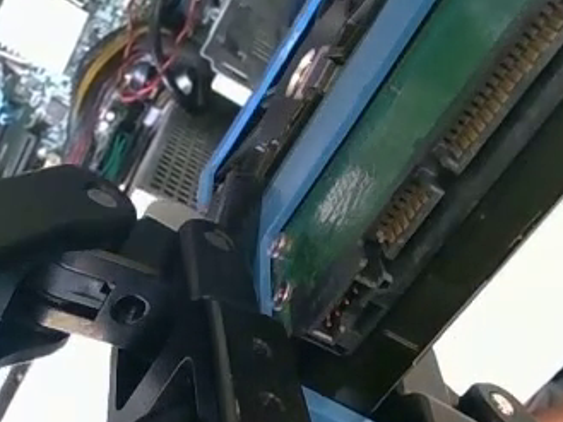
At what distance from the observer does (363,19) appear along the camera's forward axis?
0.432 ft

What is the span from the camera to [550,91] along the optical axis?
3.48 inches

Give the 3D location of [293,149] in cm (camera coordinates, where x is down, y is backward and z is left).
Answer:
(-1.2, -13.7, -0.2)

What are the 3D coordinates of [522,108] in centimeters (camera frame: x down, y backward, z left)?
(-1.3, -9.0, -3.2)

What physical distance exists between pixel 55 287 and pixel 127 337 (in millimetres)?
15

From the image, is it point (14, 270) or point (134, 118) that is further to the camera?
point (134, 118)

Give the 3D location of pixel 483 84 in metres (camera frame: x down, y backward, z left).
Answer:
(-0.017, -0.093, -0.027)

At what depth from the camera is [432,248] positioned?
0.098 metres

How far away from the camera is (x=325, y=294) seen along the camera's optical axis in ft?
0.343

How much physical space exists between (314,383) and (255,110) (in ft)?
0.272

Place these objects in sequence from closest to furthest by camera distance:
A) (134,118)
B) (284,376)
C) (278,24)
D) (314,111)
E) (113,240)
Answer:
(284,376), (113,240), (314,111), (278,24), (134,118)

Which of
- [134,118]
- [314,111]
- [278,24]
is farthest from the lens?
[134,118]

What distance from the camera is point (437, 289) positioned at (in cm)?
10.1

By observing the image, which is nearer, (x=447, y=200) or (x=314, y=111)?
(x=447, y=200)

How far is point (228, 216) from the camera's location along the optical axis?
0.450 ft

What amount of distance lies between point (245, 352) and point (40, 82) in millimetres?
374

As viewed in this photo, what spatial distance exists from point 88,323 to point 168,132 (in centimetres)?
24.4

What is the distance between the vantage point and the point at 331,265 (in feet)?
0.350

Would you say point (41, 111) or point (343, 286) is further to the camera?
point (41, 111)

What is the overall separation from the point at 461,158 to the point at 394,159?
11 millimetres

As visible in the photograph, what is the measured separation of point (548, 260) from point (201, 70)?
0.997 feet

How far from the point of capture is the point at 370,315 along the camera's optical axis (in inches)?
4.06

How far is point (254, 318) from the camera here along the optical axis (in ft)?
0.318
